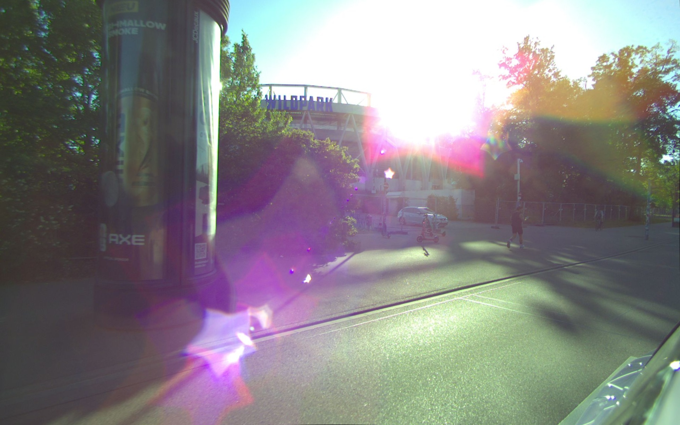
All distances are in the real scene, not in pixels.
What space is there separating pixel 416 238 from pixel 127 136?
44.8 ft

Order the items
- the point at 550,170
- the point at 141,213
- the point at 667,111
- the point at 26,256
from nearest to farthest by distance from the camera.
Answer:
1. the point at 141,213
2. the point at 26,256
3. the point at 550,170
4. the point at 667,111

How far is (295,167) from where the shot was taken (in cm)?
1070

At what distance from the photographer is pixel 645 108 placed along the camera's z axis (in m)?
38.1

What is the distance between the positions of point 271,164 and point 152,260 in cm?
578

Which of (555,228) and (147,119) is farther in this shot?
(555,228)

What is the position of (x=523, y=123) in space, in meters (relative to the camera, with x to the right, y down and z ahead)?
(31.80, -13.82, 59.40)

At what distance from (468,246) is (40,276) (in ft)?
41.8

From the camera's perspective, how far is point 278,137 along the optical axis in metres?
10.9

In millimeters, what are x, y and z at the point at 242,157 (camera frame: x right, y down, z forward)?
(-2916, -1532, 11019)

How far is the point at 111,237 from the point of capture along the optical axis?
14.3 ft

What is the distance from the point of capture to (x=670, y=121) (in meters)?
35.9

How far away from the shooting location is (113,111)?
4.33 m

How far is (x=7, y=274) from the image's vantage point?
22.2 ft

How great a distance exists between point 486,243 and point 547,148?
28.1 meters

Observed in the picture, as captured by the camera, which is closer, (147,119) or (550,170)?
(147,119)

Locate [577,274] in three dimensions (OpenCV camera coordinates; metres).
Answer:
(5.76, 1.51, 8.35)

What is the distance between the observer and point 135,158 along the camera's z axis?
4.28 metres

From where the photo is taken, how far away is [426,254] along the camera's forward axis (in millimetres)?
11078

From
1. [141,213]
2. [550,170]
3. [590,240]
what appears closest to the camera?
[141,213]

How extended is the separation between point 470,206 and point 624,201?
97.4 feet

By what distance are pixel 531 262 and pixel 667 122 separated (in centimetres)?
4114

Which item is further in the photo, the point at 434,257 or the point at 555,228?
the point at 555,228
